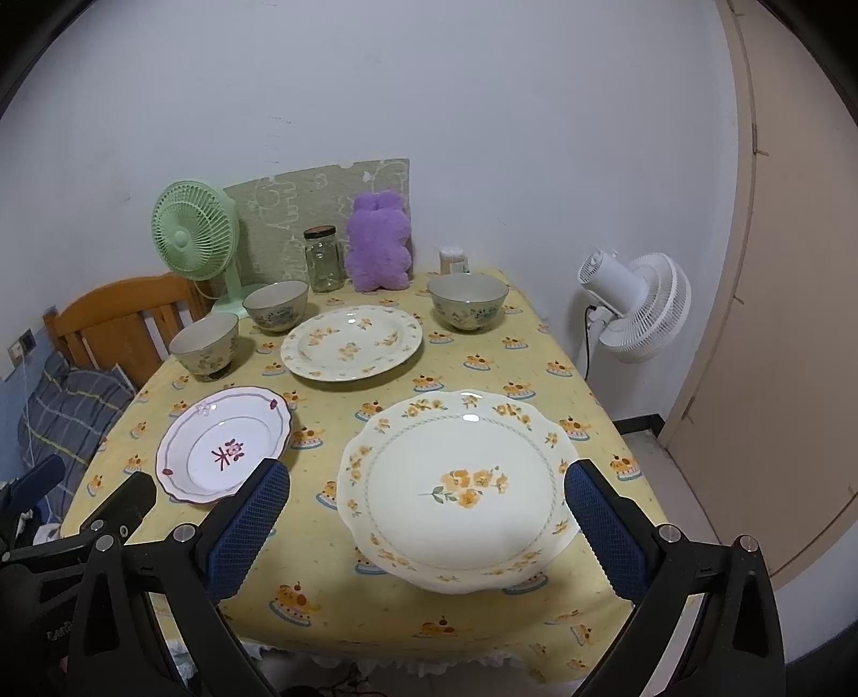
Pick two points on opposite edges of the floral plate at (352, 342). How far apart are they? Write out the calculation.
Real span ≈ 20.4 cm
Edge pixels: (280, 353), (422, 334)
Span in pixels = √((422 − 280)² + (353 − 334)²) = 143 px
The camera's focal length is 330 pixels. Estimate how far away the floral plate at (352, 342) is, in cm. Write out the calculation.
Depth = focal length × real span ÷ span in pixels = 330 × 20.4 ÷ 143 = 47.1 cm
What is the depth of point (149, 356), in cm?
81.2
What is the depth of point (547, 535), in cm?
22.2
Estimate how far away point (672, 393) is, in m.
1.12
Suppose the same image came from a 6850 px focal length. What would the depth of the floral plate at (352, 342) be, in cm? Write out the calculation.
Depth = focal length × real span ÷ span in pixels = 6850 × 20.4 ÷ 143 = 977.2 cm
